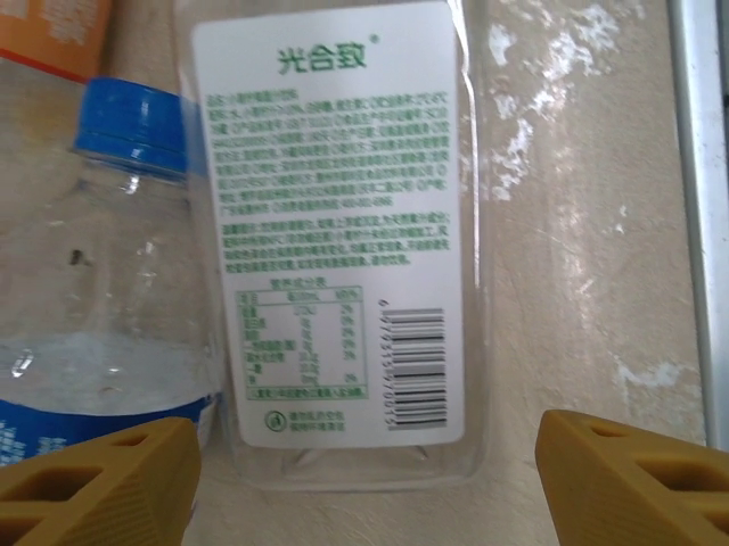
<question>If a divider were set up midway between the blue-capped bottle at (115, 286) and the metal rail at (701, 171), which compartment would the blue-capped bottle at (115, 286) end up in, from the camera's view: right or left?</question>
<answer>Left</answer>
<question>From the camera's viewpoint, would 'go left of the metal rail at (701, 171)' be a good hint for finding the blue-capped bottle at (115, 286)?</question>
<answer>Yes</answer>
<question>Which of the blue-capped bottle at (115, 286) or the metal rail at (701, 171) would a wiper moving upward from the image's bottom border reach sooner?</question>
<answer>The blue-capped bottle</answer>
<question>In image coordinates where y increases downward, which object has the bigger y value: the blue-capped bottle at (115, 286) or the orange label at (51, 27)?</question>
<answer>The blue-capped bottle</answer>
